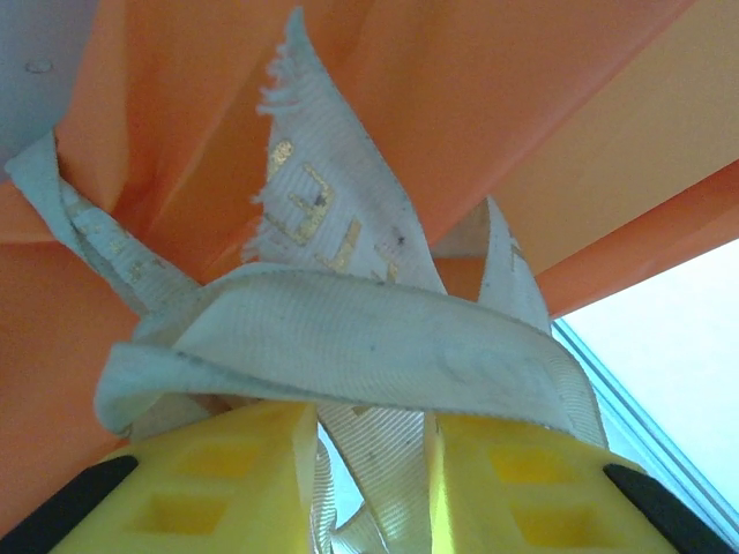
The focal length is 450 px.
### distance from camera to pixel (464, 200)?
8 centimetres

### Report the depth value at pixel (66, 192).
7 centimetres

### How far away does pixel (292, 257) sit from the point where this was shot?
7 centimetres

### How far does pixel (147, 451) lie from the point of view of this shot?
7 centimetres

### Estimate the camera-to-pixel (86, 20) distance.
8 centimetres

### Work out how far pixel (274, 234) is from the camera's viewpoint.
7 centimetres

